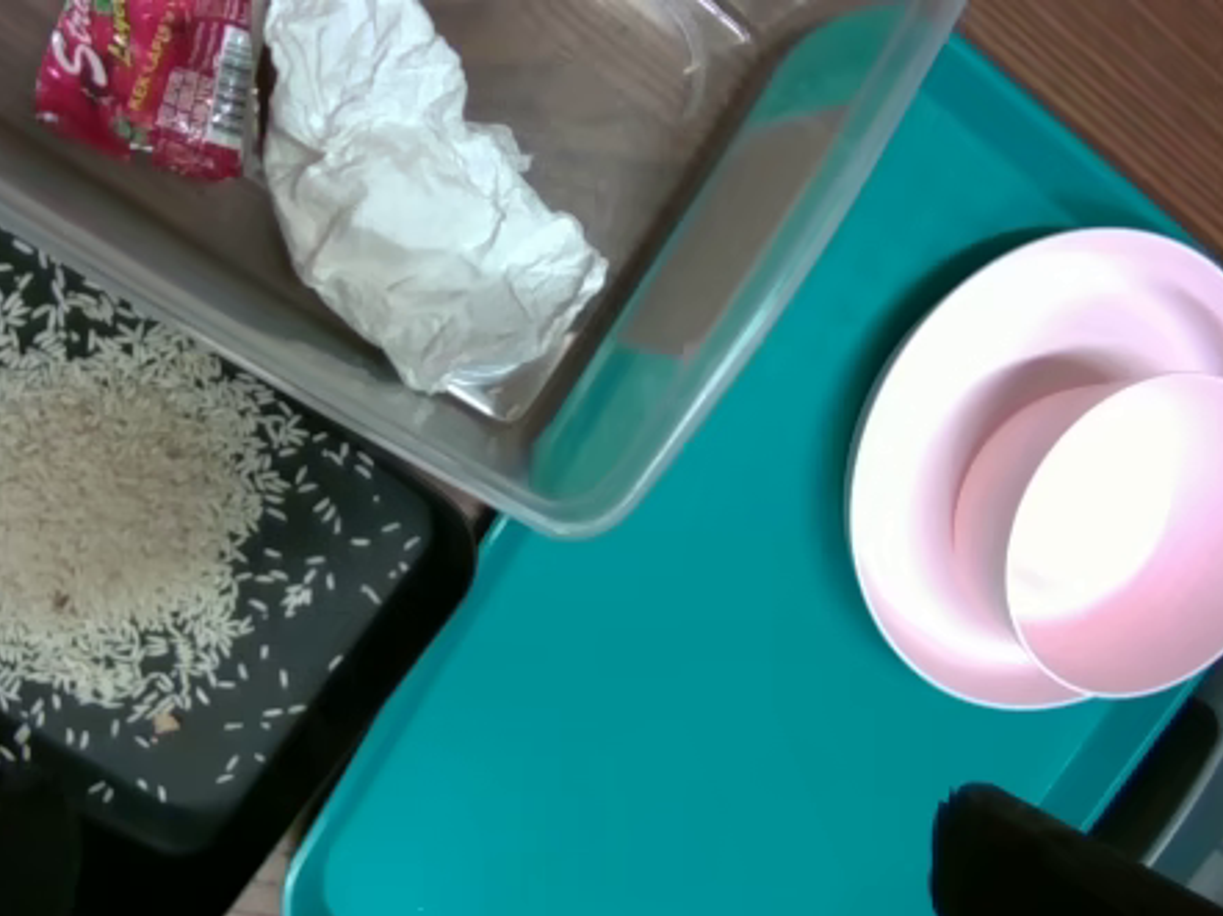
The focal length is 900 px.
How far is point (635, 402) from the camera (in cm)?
25.9
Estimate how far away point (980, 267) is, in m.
0.337
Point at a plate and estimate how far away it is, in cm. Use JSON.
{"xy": [1099, 305], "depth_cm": 33.9}
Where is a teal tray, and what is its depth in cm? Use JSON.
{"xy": [662, 759], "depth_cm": 36.2}
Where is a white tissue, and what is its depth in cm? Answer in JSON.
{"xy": [435, 253], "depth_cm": 25.5}
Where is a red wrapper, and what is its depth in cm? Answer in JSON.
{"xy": [148, 70], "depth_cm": 25.8}
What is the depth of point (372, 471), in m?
0.313
